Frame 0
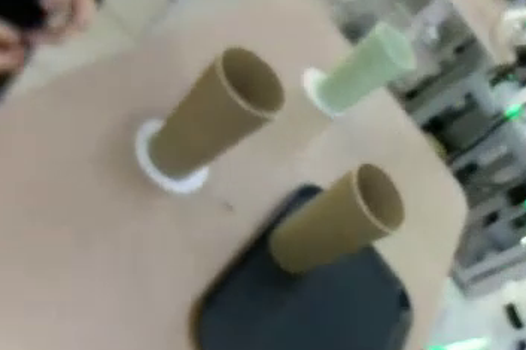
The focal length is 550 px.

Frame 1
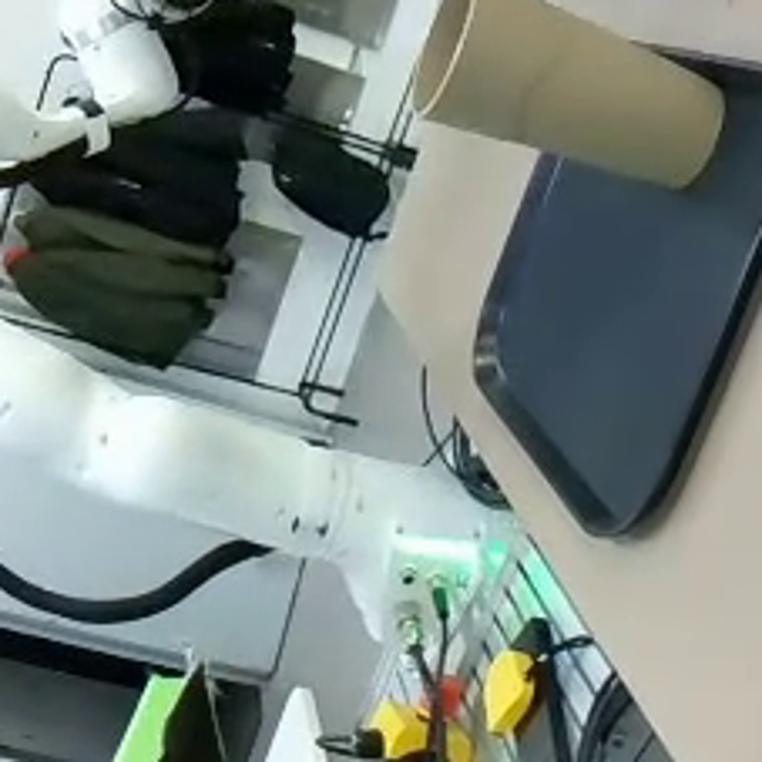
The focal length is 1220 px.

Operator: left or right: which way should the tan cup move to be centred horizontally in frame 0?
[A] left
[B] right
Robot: A
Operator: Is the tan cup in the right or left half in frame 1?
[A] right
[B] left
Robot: A
